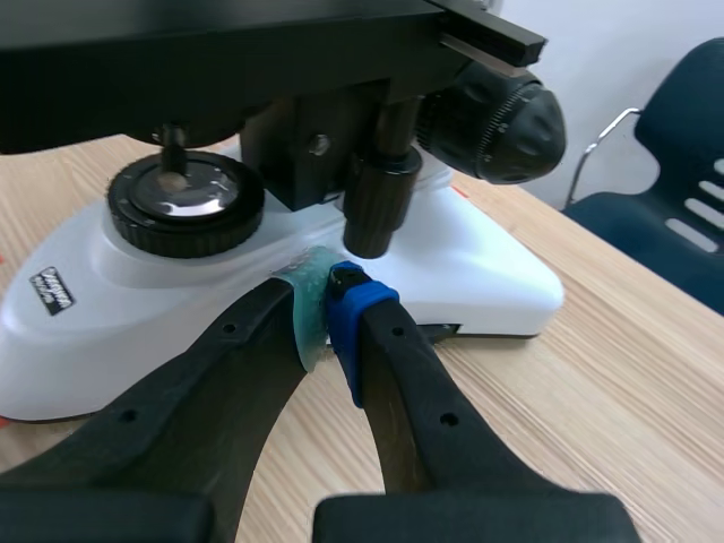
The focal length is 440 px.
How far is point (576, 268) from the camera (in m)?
0.34
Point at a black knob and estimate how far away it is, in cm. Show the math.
Location: (197, 214)
Opposite edges: (108, 204), (263, 204)
Apparent size = 263 − 108 = 155 px
True size ≈ 6.2 cm
Distance = focal length × true size / apparent size = 440 × 6.2 / 155 = 17.6 cm
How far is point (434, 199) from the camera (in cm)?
26.2
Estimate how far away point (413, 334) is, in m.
0.09
